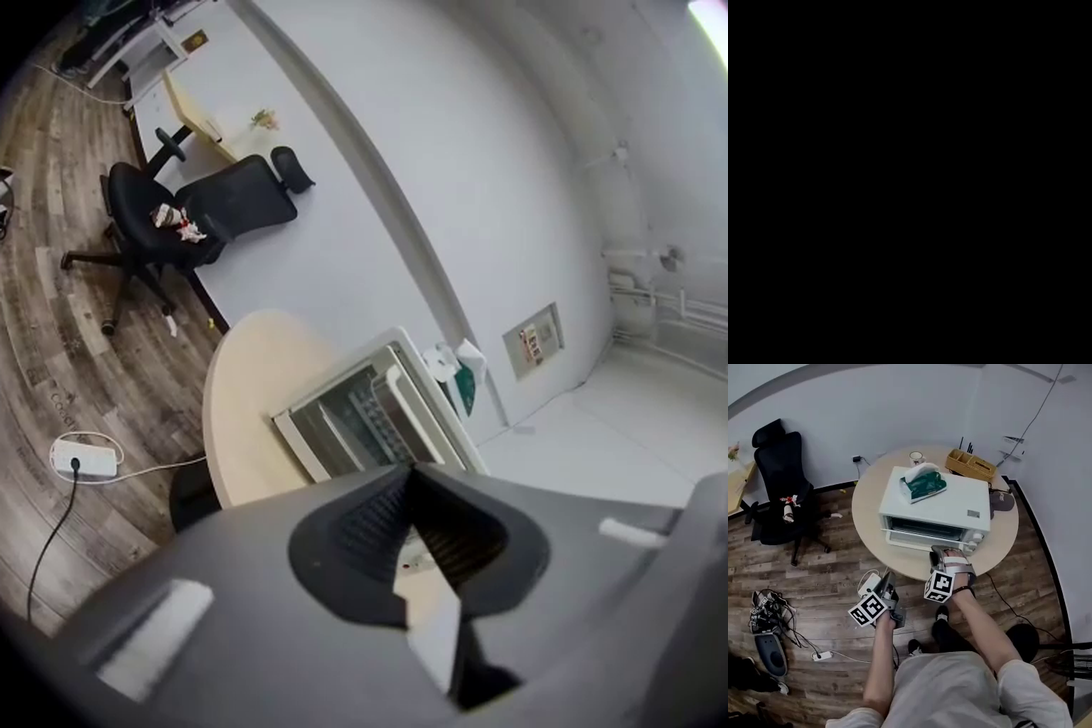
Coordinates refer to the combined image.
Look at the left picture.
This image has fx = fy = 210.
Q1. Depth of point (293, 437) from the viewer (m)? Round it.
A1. 0.34 m.

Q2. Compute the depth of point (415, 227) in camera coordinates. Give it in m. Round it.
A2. 1.13 m.

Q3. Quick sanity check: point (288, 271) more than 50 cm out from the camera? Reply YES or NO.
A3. YES.

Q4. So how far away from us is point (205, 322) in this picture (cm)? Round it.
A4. 129 cm.

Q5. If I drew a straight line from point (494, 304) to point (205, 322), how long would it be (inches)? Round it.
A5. 75 in.

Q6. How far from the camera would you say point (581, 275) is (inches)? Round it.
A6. 43 in.

